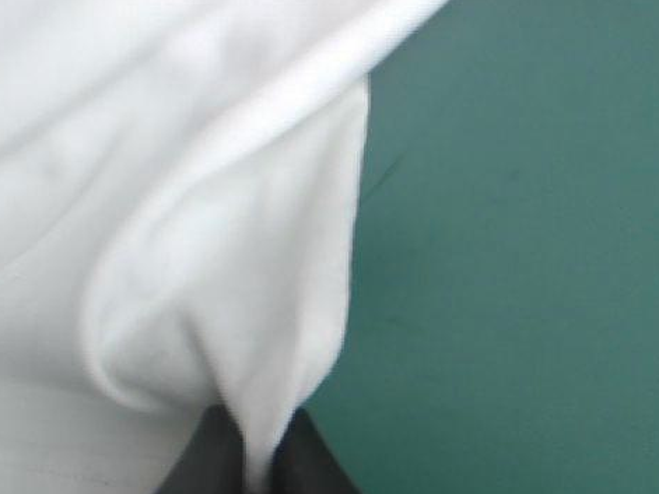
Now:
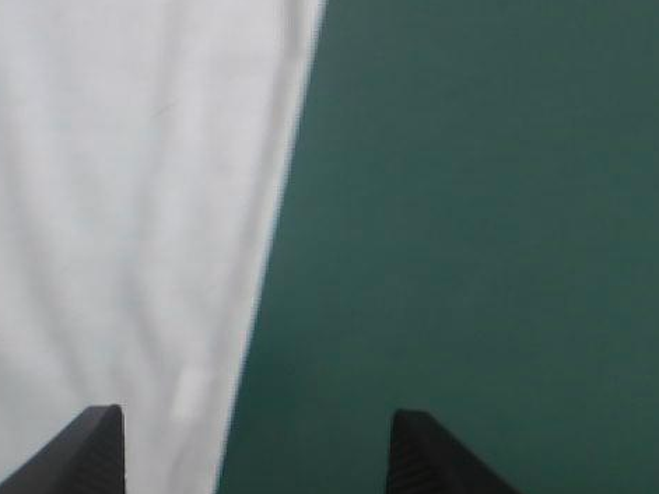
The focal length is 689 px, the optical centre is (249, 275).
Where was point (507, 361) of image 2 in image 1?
out of view
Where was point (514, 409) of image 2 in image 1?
out of view
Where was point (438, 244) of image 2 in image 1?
out of view
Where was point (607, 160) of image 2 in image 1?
out of view
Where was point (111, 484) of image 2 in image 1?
on the gripper
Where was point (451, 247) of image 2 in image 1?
out of view
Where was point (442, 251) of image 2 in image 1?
out of view
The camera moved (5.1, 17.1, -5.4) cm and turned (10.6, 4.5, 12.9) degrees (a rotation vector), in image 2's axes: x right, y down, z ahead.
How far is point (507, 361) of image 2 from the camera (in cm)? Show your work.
Match in image 1: out of view, so can't triangulate
Estimated depth ~ 28.4 cm
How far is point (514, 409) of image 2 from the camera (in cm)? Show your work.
Match in image 1: out of view, so can't triangulate
Estimated depth ~ 28.5 cm
